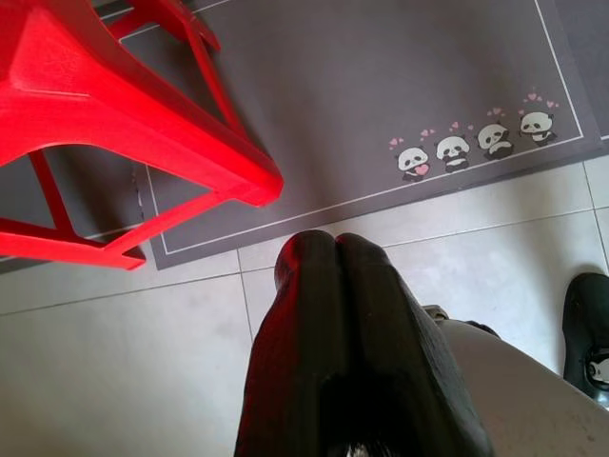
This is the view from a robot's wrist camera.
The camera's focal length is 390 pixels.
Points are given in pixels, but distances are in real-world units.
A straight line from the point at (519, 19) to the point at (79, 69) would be 63 cm long.
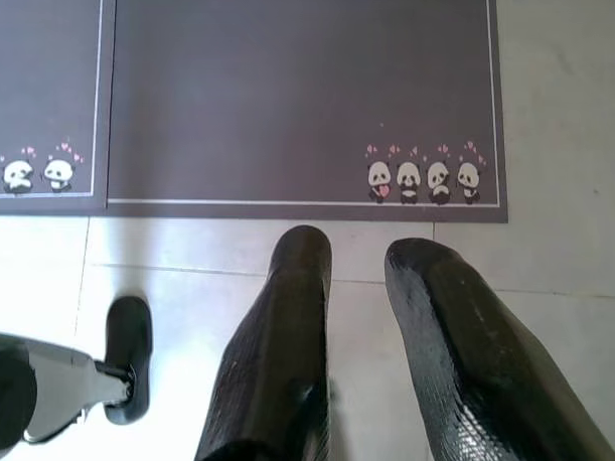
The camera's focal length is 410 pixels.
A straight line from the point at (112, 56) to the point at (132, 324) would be 44 cm long.
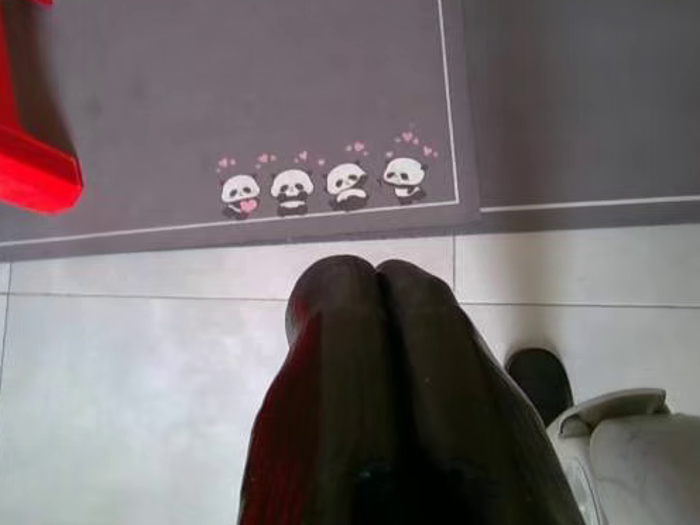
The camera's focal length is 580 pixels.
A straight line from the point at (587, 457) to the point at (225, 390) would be 45 cm long.
